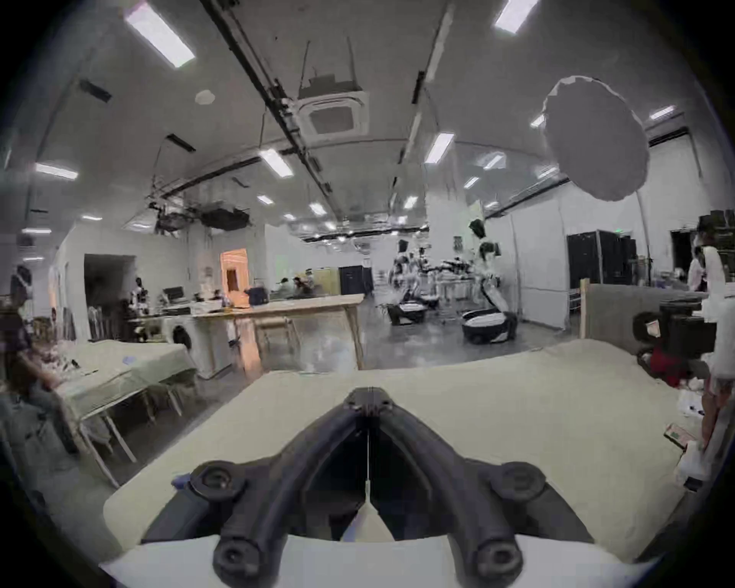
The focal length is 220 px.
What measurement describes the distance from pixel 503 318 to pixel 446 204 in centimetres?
434.1

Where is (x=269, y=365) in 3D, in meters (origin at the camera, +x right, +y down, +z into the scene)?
(-1.213, 0.870, 2.417)

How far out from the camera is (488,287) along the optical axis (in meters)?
2.408

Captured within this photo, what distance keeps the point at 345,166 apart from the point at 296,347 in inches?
255.50

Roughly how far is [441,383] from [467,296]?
4510 mm

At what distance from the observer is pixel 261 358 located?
263.6 centimetres

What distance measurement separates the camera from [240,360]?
2.544 m

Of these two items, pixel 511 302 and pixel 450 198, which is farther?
pixel 450 198

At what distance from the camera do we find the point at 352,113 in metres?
2.358

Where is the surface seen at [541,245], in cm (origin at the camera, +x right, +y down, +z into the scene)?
(241.7, -69.2, 235.5)

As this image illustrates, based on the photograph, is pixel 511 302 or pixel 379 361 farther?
pixel 511 302

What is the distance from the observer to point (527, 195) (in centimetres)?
679.7

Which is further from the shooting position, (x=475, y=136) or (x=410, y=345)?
(x=475, y=136)

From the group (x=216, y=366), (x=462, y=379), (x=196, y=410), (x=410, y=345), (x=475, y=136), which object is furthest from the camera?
(x=475, y=136)

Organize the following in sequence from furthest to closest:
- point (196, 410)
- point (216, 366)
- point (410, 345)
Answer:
point (410, 345) → point (216, 366) → point (196, 410)

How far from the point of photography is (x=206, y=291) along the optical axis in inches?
235.53

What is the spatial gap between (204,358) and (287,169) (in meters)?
3.933

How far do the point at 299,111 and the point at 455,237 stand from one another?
4836 mm

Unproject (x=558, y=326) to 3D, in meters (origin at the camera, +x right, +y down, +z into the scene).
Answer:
(2.564, 0.430, 2.168)

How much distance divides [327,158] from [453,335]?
658.4 centimetres

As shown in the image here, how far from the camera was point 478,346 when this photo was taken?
231.7 cm

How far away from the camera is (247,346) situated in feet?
10.620

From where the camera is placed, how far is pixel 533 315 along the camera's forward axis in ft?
8.752
